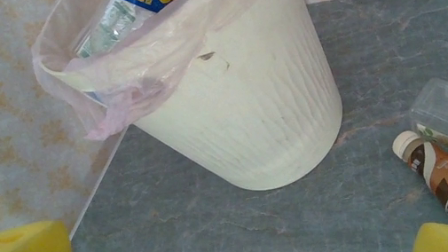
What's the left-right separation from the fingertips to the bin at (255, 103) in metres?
right 0.013 metres

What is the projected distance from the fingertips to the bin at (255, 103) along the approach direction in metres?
about 0.231 metres

